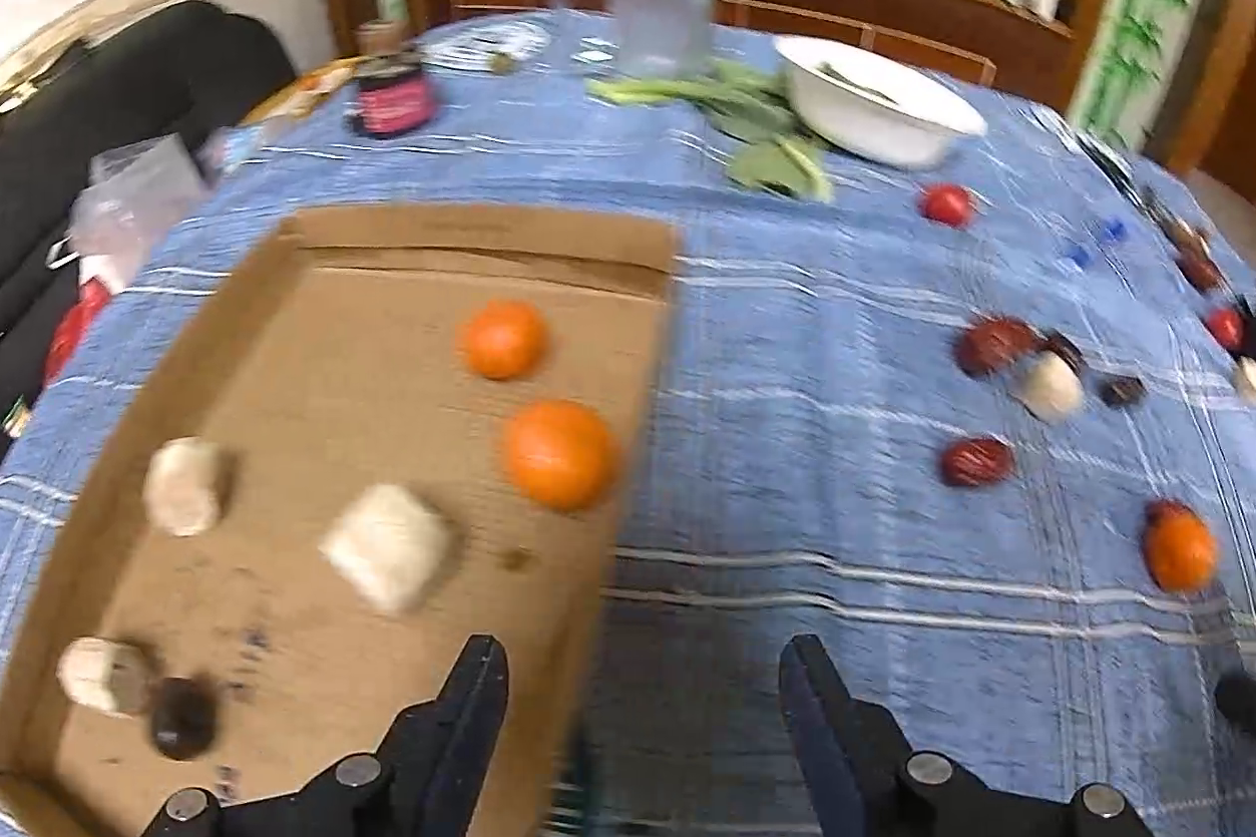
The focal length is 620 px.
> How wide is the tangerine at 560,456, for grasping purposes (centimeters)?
about 3.6 cm
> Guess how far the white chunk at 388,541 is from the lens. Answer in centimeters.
about 16.7 cm
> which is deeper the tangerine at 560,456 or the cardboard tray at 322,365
the cardboard tray
